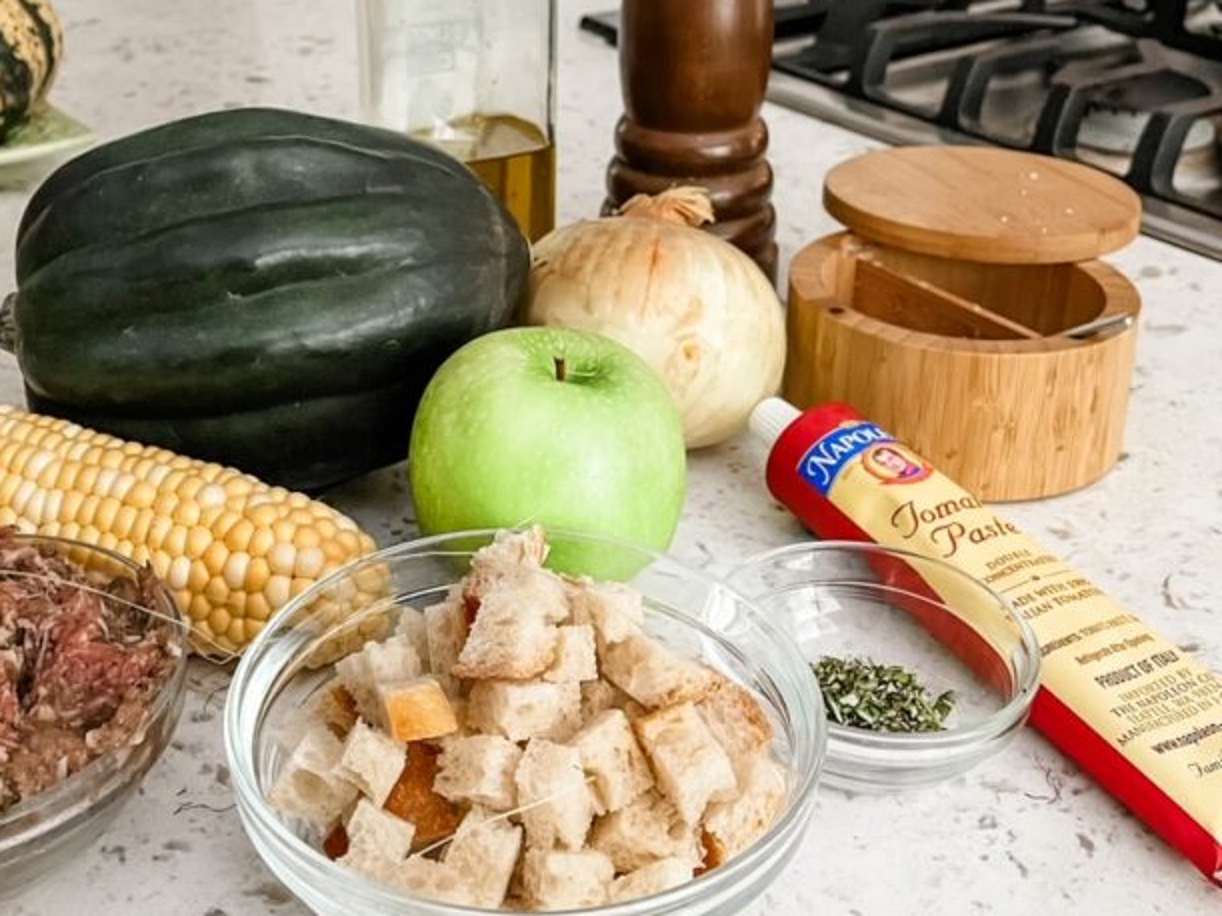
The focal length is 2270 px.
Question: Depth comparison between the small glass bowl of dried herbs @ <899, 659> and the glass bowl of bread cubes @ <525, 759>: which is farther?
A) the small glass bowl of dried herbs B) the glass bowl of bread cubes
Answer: A

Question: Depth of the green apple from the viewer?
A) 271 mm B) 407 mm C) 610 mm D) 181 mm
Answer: C

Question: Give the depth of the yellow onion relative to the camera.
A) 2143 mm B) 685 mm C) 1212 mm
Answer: B

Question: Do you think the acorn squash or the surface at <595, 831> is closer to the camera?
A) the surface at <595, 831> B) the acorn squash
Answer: A

